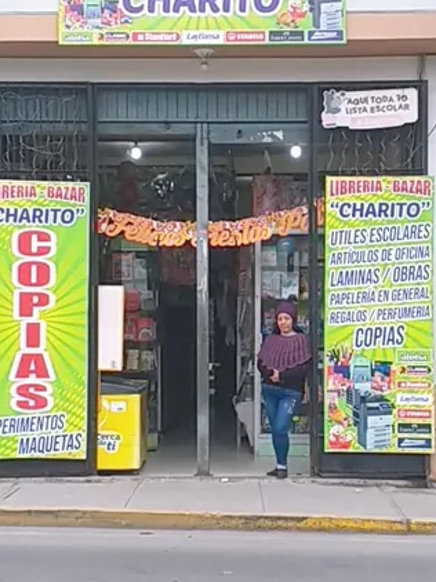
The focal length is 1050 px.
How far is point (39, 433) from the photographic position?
10.9 m

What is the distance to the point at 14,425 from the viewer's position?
1085 cm

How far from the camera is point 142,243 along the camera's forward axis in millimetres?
11455

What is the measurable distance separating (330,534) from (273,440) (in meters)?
2.01

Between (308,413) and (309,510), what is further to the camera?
(308,413)

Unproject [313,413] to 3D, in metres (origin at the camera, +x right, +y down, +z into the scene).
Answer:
(1.00, 1.27, 11.00)

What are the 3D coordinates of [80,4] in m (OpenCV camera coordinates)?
(-1.35, -2.82, 10.33)

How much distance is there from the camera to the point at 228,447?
12.5 metres

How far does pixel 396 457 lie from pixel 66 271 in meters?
3.91

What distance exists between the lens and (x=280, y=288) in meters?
11.9

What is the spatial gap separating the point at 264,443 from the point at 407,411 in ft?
6.30

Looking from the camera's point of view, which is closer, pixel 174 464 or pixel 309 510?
pixel 309 510

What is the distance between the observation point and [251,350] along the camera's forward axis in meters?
12.3

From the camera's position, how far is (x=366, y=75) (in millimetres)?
10881

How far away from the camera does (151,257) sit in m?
12.4

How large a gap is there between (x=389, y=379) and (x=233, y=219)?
2.56 metres

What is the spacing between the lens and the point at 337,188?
10.8 metres

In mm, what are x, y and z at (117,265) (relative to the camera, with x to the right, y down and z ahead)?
(-1135, -290, 11964)

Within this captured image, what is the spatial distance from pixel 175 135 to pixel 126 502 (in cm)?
390

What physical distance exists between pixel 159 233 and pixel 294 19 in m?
2.64
